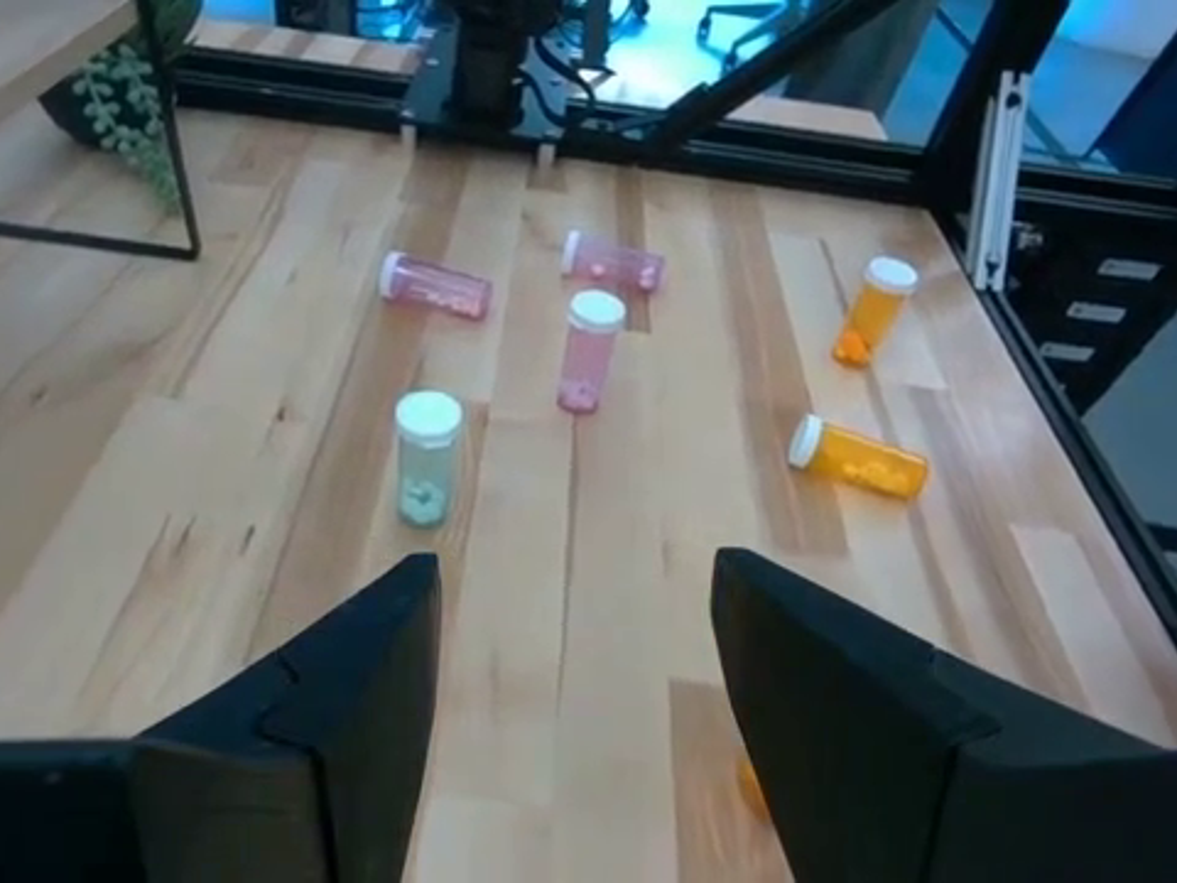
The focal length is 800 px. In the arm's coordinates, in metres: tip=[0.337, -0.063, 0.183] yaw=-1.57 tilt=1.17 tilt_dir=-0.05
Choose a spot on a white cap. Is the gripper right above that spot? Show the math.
White cap: at (427, 408)
Where the gripper would land: below the image
Error right in the image ≈ -0.026 m
Error up in the image ≈ 0.179 m
Image right, in the arm's axes = (cos(yaw), sin(yaw)) = (cos(-1.57), sin(-1.57)) = (0.001, -1.000)
Image up, in the arm's axes = (-sin(yaw), cos(yaw)) = (1.000, 0.001)
Move = error right × image right + error up × image up = -0.026 × (0.001, -1.000) + 0.179 × (1.000, 0.001) = (0.179, 0.026) m
Target = tip + move = (0.337, -0.063) + (0.179, 0.026) = (0.516, -0.037) m
Distance to move = √(0.179² + 0.026²) = 0.181 m
Lined up (within 0.02 m)? 0.181 ≥ 0.02, so no
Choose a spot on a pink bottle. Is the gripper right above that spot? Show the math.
Pink bottle: at (597, 320)
Where the gripper would land: below the image
Error right in the image ≈ 0.048 m
Error up in the image ≈ 0.249 m
Image right, in the arm's axes = (cos(yaw), sin(yaw)) = (cos(-1.57), sin(-1.57)) = (0.001, -1.000)
Image up, in the arm's axes = (-sin(yaw), cos(yaw)) = (1.000, 0.001)
Move = error right × image right + error up × image up = 0.048 × (0.001, -1.000) + 0.249 × (1.000, 0.001) = (0.249, -0.048) m
Target = tip + move = (0.337, -0.063) + (0.249, -0.048) = (0.586, -0.111) m
Distance to move = √(0.249² + (-0.048)²) = 0.254 m
Lined up (within 0.02 m)? 0.254 ≥ 0.02, so no
